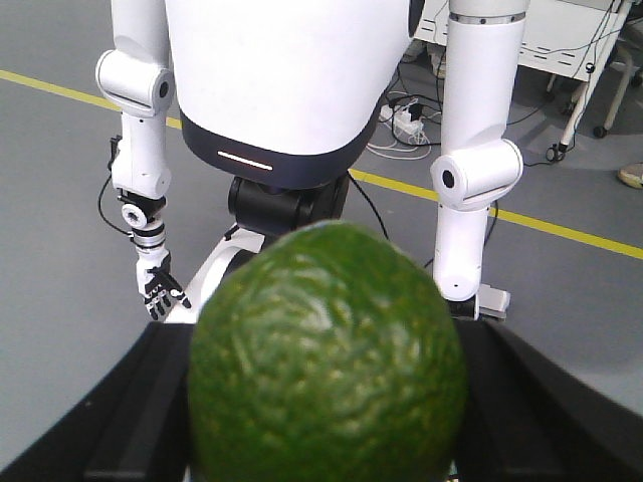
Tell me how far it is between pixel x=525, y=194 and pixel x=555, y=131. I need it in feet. The actual distance between pixel x=525, y=194 and pixel x=555, y=131 is close to 2.0 ft.
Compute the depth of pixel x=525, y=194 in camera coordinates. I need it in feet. Pixel x=525, y=194 appears at a camera distance of 6.9 ft.
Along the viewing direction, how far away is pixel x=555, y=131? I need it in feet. The range from the camera to pixel x=555, y=131 is 8.2 ft.
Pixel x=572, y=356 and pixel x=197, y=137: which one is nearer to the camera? Depth-wise, of pixel x=572, y=356 and pixel x=197, y=137, the nearer is pixel x=197, y=137.
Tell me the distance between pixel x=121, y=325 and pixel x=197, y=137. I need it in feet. The distance from pixel x=121, y=325 to pixel x=197, y=137 is 3.2 ft.
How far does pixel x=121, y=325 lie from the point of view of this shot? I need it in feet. Measured from the camera, pixel x=121, y=325 is 4.8 ft away.
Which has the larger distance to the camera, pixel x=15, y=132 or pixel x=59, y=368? Seen from the camera, of pixel x=15, y=132 and pixel x=59, y=368 the further one is pixel x=15, y=132.
